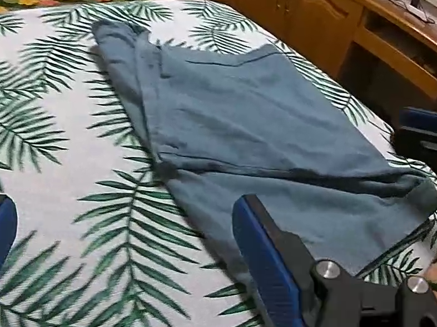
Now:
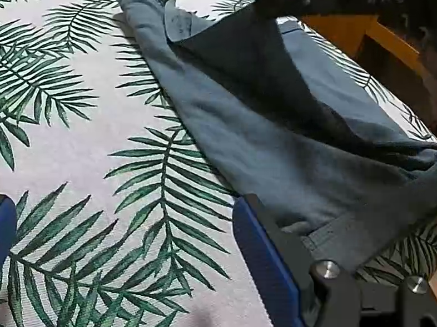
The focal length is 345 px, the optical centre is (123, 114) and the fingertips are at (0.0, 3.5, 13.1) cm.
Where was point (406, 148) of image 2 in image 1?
[382, 176]
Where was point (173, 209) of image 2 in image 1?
[137, 252]
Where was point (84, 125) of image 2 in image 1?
[54, 169]
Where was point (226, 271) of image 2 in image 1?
[186, 312]
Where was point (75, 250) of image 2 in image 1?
[44, 293]
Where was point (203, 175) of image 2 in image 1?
[169, 217]
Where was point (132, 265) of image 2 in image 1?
[97, 306]
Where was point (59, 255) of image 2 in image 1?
[30, 297]
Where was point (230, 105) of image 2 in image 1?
[202, 138]
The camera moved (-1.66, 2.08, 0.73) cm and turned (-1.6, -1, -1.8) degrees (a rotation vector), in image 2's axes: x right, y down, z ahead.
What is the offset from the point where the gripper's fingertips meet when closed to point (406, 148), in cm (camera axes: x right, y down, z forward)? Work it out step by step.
Same point in image 1: (382, 176)
Lens distortion: too large to triangulate
Depth by eye ≈ 19.1 cm
Right of the camera ≈ 21.0 cm
Down from the camera ≈ 2.6 cm
Offset = (right, down, depth) - fingertips = (21.0, 2.6, 19.1) - (0.0, 3.5, 13.1) = (21.0, -0.9, 6.0) cm
Between the fingers? no
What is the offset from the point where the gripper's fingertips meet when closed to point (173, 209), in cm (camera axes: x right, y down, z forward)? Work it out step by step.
Same point in image 1: (137, 252)
Lens distortion: small
With the camera's turn undone = (137, 252) rotated by (1.6, 1, 1.8) degrees = (139, 242)
Parallax in x = 139 - 173 = -34 px
Pixels from centre = 139 - 123 = 16 px
Depth = (focal length * move right - pixels from centre * move ahead) / parallax = (345 * (-1.66) - 16 * 0.73) / (-34) = (-572.7 - 11.68) / (-34) = -584.38 / (-34) = 17.2 cm
Right of the camera ≈ 2.6 cm
Down from the camera ≈ 4.9 cm
Offset = (right, down, depth) - fingertips = (2.6, 4.9, 17.2) - (0.0, 3.5, 13.1) = (2.6, 1.4, 4.1) cm
Between the fingers? no
